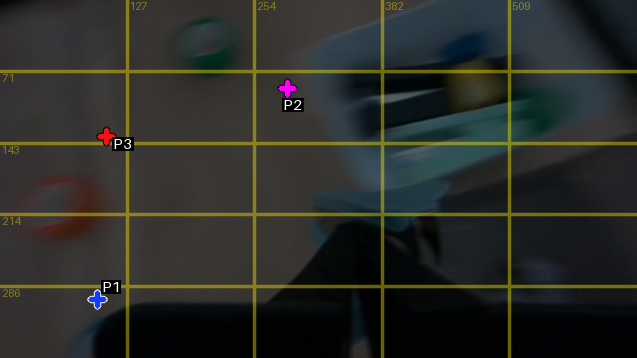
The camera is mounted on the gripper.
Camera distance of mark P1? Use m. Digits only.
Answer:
0.306
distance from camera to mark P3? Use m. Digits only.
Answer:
0.357
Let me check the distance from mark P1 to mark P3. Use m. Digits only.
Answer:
0.173
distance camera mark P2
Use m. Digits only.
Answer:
0.351
